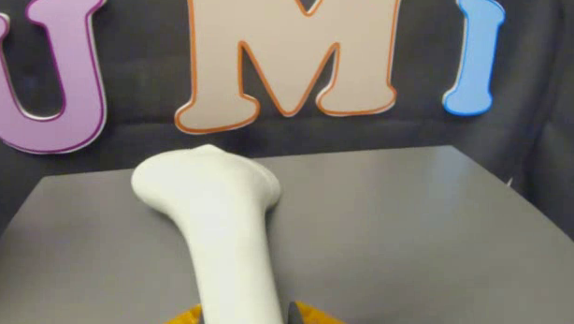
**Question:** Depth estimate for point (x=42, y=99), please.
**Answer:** 33.7 cm

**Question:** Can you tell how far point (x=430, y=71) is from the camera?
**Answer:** 47.6 cm

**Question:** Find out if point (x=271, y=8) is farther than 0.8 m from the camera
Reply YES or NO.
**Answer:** NO

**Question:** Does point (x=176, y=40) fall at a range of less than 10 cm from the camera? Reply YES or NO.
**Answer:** NO

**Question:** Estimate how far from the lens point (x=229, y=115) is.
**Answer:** 42.2 cm

